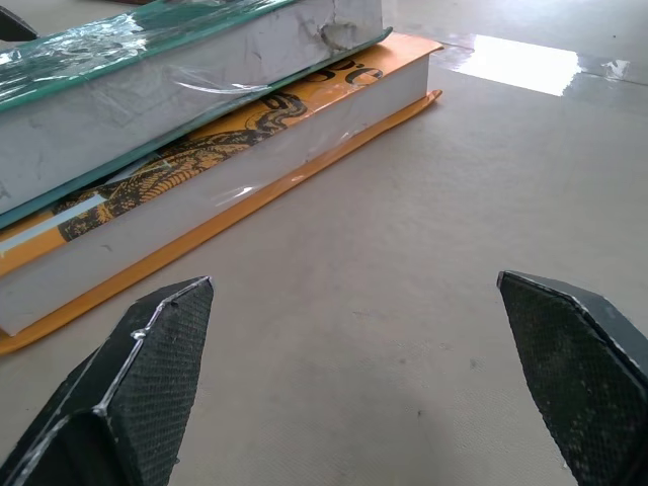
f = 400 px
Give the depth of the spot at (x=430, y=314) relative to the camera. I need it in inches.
5.9in.
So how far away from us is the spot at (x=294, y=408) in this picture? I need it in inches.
5.0in.
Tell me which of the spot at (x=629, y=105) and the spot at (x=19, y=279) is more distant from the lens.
The spot at (x=629, y=105).
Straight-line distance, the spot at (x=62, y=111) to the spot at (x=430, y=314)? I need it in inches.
5.9in.
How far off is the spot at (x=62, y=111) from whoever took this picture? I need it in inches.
5.4in.
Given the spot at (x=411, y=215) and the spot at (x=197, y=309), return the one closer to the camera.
The spot at (x=197, y=309).
